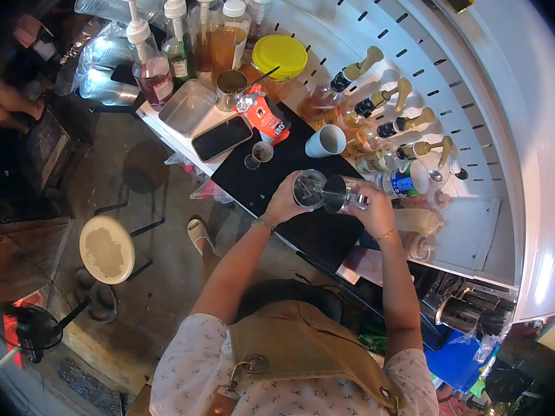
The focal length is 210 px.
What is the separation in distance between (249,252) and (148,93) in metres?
0.461

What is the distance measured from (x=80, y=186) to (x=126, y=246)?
30.59 inches

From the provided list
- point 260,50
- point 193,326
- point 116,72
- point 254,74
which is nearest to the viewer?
point 193,326

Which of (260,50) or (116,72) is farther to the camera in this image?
(260,50)

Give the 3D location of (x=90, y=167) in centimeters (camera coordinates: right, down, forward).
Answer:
(-120.0, -26.1, 96.6)

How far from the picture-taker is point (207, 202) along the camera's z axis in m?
1.245

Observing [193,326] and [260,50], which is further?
[260,50]

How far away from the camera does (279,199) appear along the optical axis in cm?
49.3

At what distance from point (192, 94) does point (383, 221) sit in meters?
0.524

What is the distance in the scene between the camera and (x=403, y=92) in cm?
27.8

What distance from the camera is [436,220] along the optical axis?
428 millimetres

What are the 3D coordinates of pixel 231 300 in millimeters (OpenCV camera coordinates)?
(-76, 156, 332)

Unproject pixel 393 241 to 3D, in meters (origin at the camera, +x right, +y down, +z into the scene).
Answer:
(0.193, 0.056, 0.317)

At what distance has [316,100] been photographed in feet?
1.541

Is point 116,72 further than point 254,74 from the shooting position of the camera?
No

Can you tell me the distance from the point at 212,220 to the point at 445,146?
117.0 centimetres

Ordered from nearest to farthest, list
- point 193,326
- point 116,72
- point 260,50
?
point 193,326
point 116,72
point 260,50

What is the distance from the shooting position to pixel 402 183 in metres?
0.481

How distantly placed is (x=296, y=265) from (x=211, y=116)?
3.577 feet

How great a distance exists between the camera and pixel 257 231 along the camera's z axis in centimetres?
43.9

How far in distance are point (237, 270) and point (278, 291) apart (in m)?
0.154

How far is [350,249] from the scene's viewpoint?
2.072 ft

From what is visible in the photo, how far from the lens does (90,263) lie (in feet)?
2.083
